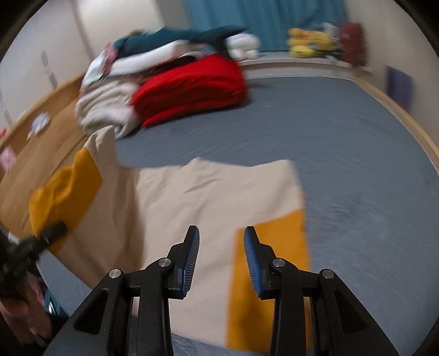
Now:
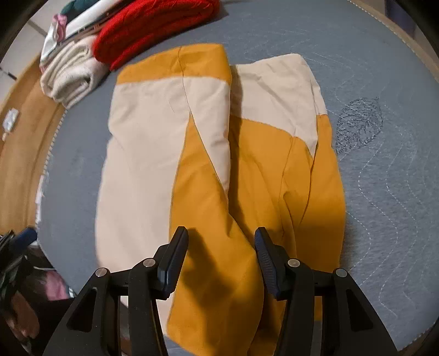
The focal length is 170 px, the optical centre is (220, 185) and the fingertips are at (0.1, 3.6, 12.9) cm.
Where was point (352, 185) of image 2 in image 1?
[324, 263]
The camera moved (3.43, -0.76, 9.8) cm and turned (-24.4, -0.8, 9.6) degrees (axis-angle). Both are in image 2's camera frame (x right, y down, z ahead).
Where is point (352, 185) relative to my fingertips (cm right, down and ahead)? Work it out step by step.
Same point in image 1: (324, 263)
Lens distortion: large, but it has little effect on this depth
Corrected for the turn = (324, 263) rotated by (24.4, 0.8, -9.6) degrees = (324, 169)
Parallax in x = 324 - 352 = -28 px
Pixels from centre = 324 - 220 = 104 px
Depth = (focal length * move right - pixels from centre * move ahead) / parallax = (170 * 3.43 - 104 * 9.8) / (-28) = (583.1 - 1019.2) / (-28) = -436.1 / (-28) = 15.6 cm
Right of the camera ≈ 15.6 cm
Down from the camera ≈ -0.1 cm
Offset = (right, down, depth) - fingertips = (15.6, -0.1, 15.6) - (0.1, 3.6, 12.9) = (15.5, -3.7, 2.7) cm
Between the fingers? no
